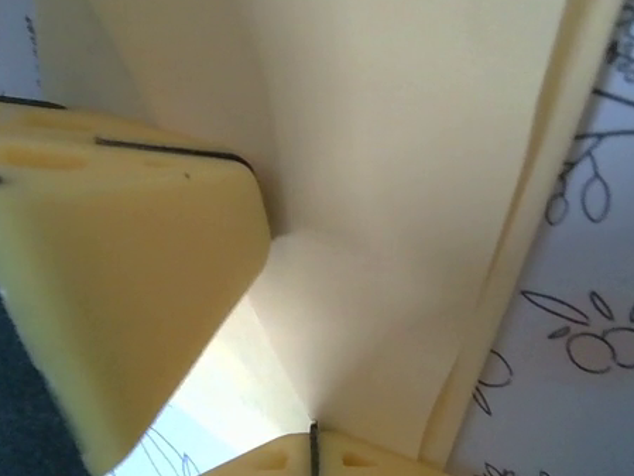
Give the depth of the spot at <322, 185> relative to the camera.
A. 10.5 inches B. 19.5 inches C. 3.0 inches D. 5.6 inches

C

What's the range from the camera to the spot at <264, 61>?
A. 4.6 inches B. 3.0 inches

B

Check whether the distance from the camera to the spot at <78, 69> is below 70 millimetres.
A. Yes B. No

B

